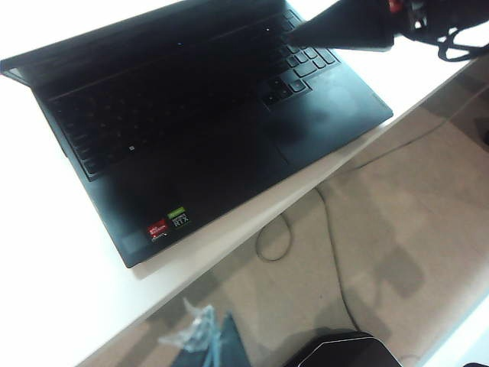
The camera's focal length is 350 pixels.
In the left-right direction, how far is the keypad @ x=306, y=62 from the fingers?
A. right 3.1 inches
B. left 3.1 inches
A
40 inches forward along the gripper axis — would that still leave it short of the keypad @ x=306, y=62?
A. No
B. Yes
A
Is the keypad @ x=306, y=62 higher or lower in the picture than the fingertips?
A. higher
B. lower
A
